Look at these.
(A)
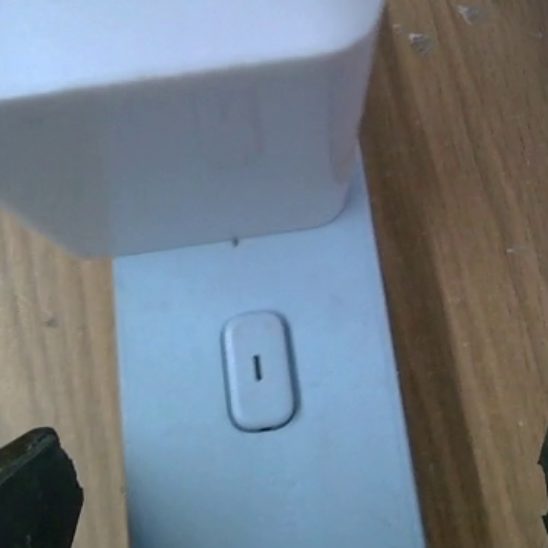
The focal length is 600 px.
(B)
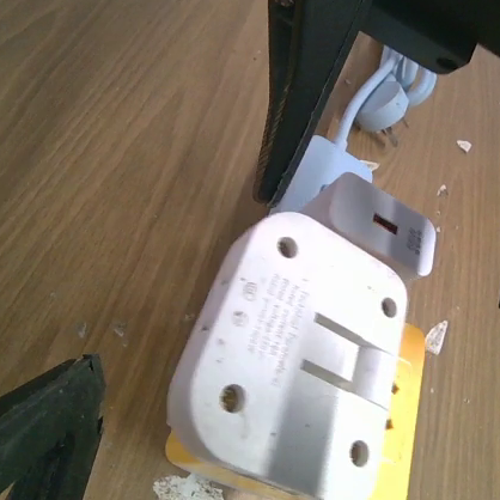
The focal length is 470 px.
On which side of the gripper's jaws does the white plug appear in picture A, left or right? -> Left
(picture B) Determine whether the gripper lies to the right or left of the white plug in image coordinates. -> Left
